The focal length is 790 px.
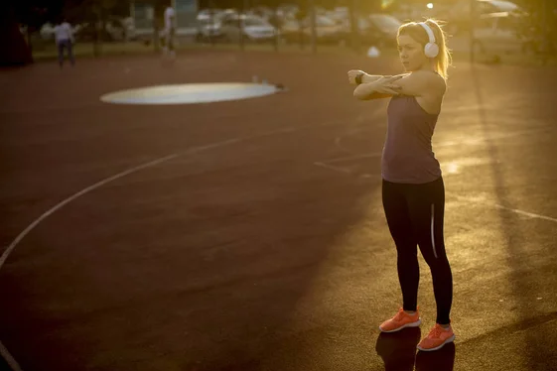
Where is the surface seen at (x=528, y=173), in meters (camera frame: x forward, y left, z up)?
(11.23, -3.54, 0.18)

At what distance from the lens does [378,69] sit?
1124 inches

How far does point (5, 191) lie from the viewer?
37.6 ft

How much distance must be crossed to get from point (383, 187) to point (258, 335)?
1491 mm

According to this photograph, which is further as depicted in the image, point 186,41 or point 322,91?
point 186,41

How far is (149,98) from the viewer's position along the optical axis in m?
23.0

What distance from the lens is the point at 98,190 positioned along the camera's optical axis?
1125cm

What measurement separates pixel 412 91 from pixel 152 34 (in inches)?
2255

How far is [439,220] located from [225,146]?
9292 mm

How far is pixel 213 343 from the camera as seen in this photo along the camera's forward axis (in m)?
5.87

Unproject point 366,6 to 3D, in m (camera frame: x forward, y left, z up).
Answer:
(54.54, -6.08, 12.34)

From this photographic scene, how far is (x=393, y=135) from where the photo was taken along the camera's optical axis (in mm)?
5327

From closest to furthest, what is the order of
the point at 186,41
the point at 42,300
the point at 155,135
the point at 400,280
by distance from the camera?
the point at 400,280
the point at 42,300
the point at 155,135
the point at 186,41

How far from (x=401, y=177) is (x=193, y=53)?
4214 cm

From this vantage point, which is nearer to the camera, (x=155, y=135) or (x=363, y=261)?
(x=363, y=261)

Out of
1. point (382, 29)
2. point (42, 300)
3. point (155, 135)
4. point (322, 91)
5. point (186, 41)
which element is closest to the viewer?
point (42, 300)

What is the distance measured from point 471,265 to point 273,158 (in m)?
6.11

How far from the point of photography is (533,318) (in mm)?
6059

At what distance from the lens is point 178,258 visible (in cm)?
803

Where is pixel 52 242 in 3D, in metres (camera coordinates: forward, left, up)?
(8.76, 2.50, -0.63)

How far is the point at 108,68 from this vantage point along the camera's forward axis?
3570 cm

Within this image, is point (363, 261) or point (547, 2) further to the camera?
point (547, 2)

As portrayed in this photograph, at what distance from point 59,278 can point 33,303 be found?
26.1 inches
